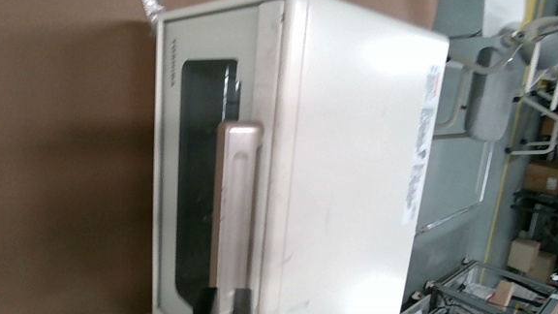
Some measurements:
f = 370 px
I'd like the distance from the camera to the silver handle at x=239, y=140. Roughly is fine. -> 0.23 meters
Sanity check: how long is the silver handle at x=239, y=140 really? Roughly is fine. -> 0.13 meters
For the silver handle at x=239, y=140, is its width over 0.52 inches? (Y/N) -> Y
